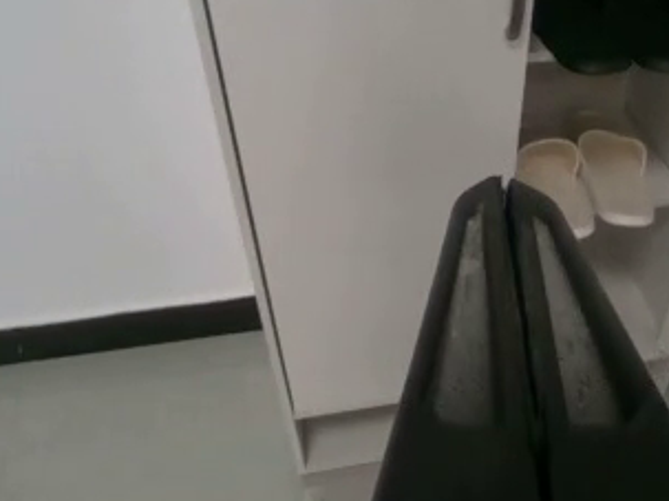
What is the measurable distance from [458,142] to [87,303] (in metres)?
0.66

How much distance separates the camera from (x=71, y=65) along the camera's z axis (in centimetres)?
82.8

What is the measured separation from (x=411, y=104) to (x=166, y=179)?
0.46m

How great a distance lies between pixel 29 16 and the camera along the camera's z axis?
0.79m

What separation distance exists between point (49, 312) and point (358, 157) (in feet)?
2.11

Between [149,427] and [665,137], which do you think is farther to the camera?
[149,427]

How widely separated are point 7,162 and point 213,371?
0.39m

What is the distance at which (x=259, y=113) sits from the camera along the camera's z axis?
1.839ft

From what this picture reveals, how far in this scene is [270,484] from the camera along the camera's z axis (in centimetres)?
95.5

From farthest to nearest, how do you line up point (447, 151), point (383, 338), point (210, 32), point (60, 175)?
1. point (60, 175)
2. point (383, 338)
3. point (447, 151)
4. point (210, 32)

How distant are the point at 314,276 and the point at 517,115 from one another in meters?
0.24

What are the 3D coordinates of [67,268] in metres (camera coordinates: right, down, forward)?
(-0.348, 0.022, 1.025)

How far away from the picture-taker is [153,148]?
90.9 cm

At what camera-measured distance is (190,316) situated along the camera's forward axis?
109.7 centimetres

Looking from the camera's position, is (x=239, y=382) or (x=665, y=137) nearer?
(x=665, y=137)

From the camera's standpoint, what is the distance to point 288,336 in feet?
2.43

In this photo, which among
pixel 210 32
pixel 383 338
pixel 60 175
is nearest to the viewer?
pixel 210 32

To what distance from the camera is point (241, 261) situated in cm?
104.5

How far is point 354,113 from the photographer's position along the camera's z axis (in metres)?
0.57

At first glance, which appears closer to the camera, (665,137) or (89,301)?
(665,137)

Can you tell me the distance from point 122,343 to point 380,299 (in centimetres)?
53.0

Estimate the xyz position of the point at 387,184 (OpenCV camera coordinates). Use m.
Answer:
(0.046, -0.057, 0.626)

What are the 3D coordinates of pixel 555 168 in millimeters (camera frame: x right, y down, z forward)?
(252, -94, 804)
